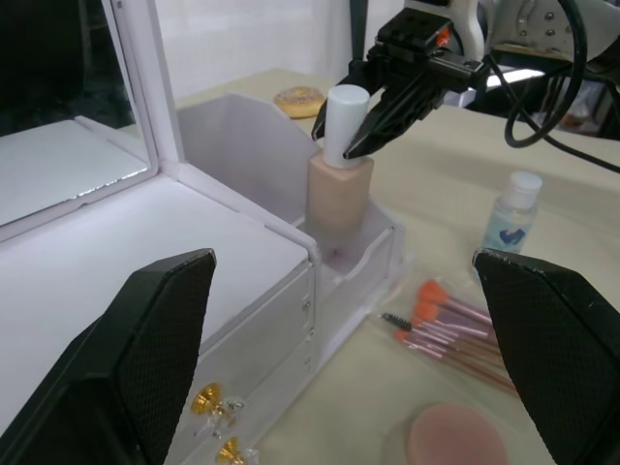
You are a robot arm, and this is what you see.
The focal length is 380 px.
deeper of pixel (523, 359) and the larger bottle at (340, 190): the larger bottle at (340, 190)
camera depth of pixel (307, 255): 19.1 cm
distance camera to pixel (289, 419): 24.2 cm
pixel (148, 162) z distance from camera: 23.7 cm
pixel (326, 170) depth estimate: 25.0 cm
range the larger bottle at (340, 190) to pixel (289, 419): 15.2 cm
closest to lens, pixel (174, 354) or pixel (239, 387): pixel (174, 354)
